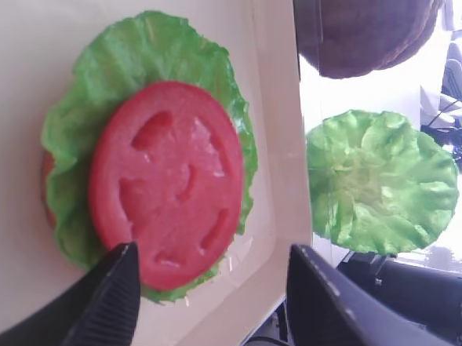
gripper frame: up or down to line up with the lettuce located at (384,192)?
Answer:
down
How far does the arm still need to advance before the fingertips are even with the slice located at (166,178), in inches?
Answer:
1.3 inches
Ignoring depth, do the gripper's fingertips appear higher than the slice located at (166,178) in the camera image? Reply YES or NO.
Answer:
NO
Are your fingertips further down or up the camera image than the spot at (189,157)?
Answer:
down
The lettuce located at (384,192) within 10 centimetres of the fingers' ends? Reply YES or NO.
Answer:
NO
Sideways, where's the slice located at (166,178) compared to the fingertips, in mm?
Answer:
18 millimetres to the left
